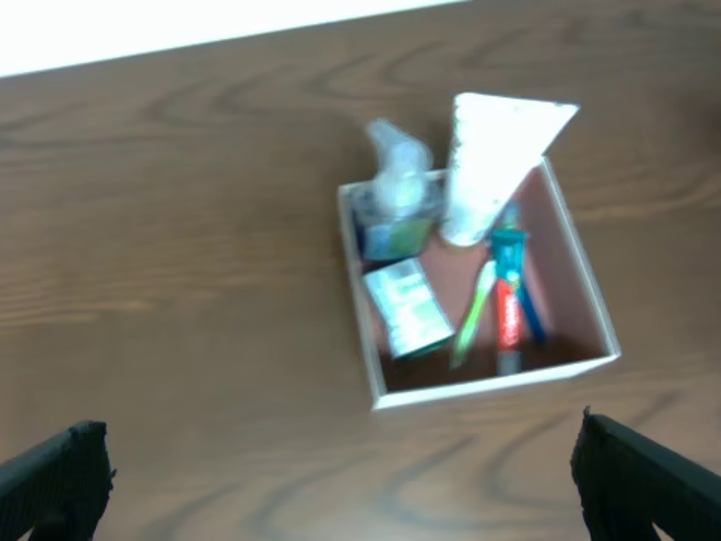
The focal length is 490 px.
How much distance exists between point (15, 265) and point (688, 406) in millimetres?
693

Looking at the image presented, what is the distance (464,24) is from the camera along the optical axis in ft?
2.113

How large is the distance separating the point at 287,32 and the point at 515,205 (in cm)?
37.4

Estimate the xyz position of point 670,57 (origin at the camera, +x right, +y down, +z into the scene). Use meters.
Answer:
(0.388, -0.266, 0.629)

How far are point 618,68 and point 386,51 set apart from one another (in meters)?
0.288

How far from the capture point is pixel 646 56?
0.629 meters

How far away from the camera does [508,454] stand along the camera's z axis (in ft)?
1.468

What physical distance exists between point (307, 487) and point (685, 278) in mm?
432

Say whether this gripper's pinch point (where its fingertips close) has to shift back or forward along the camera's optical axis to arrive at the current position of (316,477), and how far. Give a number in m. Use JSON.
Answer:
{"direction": "forward", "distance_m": 0.341}

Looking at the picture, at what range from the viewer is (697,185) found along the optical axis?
55.9 cm

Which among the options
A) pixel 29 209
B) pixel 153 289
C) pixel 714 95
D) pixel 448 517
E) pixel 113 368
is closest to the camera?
pixel 448 517

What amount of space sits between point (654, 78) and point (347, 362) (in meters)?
0.515

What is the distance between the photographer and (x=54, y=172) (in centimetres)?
55.1

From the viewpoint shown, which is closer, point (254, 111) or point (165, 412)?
point (165, 412)

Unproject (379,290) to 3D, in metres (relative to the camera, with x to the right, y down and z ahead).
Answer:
(0.017, 0.020, 0.475)

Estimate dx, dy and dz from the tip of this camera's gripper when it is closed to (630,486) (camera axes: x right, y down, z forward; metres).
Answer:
(0.047, -0.002, -0.020)

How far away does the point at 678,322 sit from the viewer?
1.634 feet

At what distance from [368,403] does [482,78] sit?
1.369ft

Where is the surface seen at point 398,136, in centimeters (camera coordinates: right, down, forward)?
(2.8, -10.2, 37.5)

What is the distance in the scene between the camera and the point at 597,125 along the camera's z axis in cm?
58.7

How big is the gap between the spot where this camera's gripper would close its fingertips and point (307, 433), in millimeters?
377

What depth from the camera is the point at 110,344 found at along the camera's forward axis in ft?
1.563

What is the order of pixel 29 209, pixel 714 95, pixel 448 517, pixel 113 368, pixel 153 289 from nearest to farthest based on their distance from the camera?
pixel 448 517
pixel 113 368
pixel 153 289
pixel 29 209
pixel 714 95

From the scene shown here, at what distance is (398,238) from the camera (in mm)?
450

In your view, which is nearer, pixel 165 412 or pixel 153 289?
pixel 165 412

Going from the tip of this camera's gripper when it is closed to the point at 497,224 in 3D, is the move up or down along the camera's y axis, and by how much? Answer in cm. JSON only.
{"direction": "up", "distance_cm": 8.2}
